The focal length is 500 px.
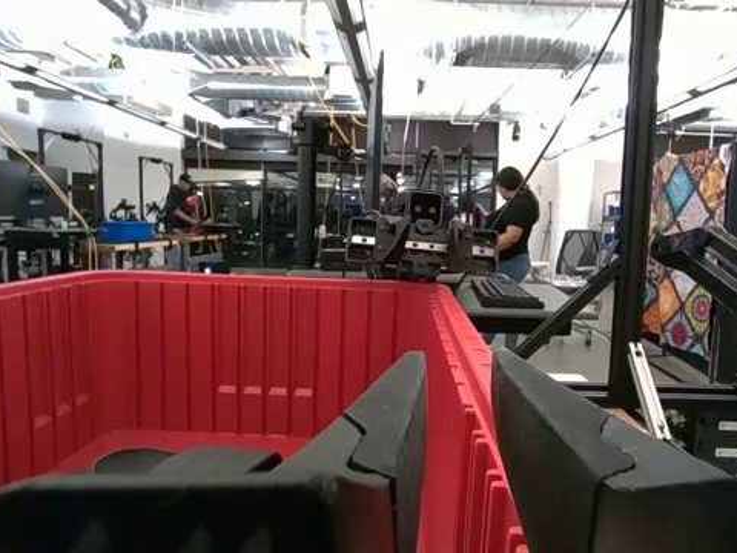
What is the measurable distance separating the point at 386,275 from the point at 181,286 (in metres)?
0.255

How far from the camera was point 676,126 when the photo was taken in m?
5.742

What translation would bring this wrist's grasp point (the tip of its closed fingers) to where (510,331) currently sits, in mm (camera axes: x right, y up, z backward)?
(357, -123, -1176)

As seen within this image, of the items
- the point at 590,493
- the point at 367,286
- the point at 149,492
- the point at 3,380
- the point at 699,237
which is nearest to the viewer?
the point at 149,492

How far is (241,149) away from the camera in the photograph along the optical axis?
6.812m

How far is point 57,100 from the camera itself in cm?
606.0

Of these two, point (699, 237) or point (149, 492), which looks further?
point (699, 237)

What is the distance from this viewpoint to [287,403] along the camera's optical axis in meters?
0.647

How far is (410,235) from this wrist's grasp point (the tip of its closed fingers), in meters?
0.509

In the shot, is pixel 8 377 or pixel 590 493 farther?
pixel 8 377

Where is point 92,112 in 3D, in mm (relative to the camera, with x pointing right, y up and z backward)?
(-3296, 1964, -6228)

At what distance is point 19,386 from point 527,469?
1.861 feet

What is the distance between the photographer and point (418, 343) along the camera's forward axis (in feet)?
1.938

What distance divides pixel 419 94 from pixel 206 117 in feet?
9.191

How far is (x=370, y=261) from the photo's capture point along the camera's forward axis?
2.006 feet

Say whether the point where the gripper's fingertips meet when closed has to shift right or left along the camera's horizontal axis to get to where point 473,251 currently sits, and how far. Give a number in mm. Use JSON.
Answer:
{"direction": "right", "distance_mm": 111}

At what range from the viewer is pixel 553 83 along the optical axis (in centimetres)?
608.8

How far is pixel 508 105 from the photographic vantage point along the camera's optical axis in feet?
20.314

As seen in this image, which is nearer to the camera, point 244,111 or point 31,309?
point 31,309

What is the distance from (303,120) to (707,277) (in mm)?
1021

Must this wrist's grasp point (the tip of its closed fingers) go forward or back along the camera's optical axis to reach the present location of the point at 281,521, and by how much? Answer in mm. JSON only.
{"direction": "back", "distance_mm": 72}

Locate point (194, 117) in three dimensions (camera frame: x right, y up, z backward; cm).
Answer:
(-228.9, 210.2, -677.6)

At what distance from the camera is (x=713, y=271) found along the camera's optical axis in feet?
2.901

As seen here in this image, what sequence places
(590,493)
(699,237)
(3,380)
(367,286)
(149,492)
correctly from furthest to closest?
1. (699,237)
2. (367,286)
3. (3,380)
4. (590,493)
5. (149,492)

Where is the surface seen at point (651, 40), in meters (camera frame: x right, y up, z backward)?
(0.443, 0.369, -0.742)

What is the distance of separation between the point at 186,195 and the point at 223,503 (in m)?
6.878

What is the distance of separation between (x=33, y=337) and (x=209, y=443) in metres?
0.229
